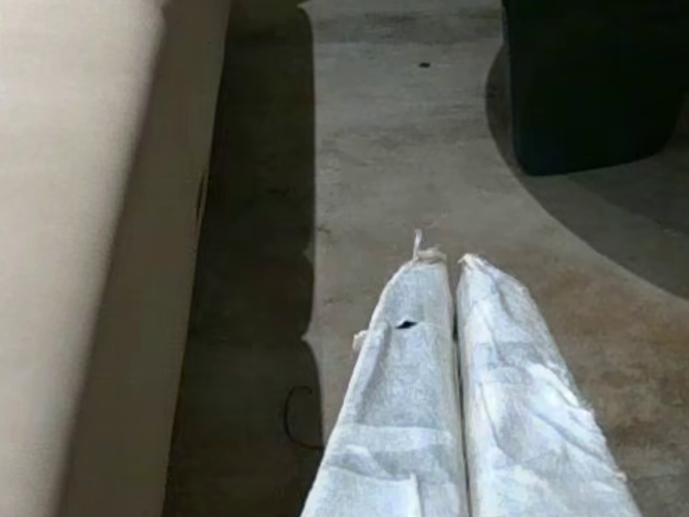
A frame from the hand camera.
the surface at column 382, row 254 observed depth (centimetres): 117.7
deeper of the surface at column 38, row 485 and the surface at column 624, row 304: surface at column 624, row 304
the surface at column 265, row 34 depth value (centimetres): 167.3
